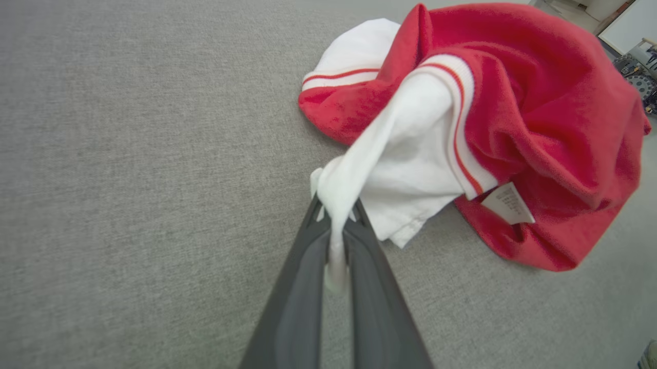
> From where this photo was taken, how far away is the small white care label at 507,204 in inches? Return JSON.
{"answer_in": 5.9}
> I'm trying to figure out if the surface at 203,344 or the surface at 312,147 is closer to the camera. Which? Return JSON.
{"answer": "surface at 203,344"}
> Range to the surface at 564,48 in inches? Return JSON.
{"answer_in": 4.5}
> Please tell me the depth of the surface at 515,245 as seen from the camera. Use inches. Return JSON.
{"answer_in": 6.1}
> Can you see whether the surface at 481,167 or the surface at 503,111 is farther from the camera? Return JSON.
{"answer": "surface at 481,167"}
